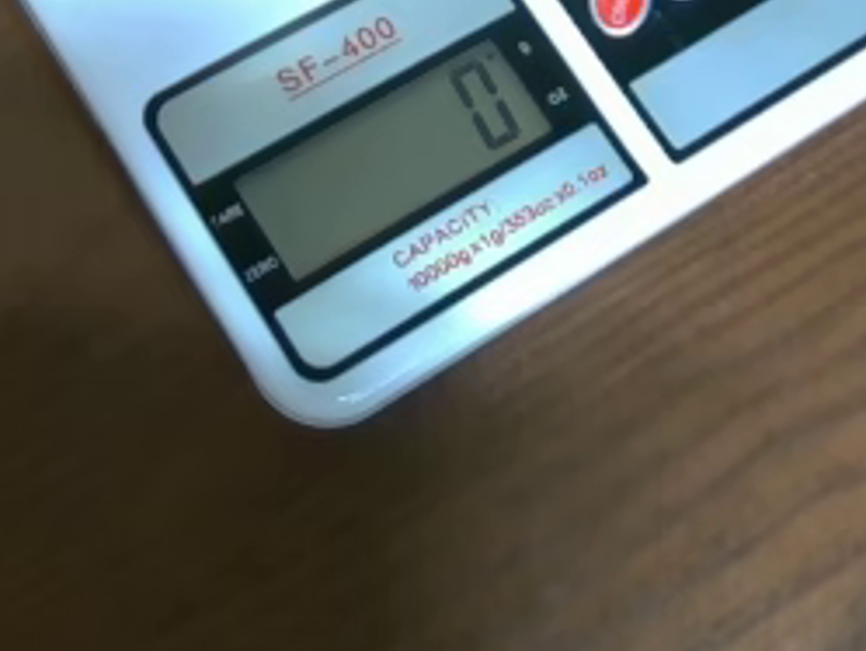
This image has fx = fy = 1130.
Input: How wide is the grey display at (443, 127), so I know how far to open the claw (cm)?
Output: roughly 2.0 cm
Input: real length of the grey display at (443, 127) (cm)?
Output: roughly 5.1 cm
